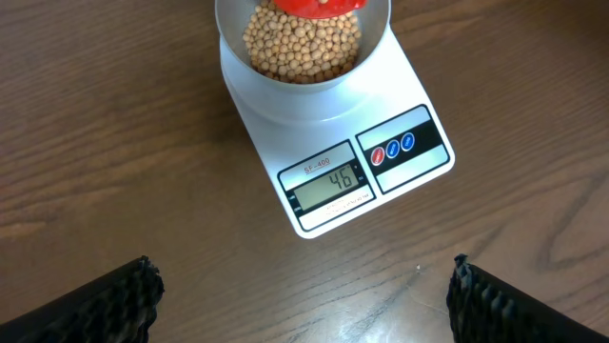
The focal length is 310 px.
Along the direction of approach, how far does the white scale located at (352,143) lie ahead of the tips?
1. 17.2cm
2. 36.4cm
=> 1
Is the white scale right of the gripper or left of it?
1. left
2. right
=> 2
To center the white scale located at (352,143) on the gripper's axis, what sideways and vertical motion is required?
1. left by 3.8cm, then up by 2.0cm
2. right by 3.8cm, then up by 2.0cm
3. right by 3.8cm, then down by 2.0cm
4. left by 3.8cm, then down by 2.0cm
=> 3
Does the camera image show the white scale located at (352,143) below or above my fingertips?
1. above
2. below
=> 1
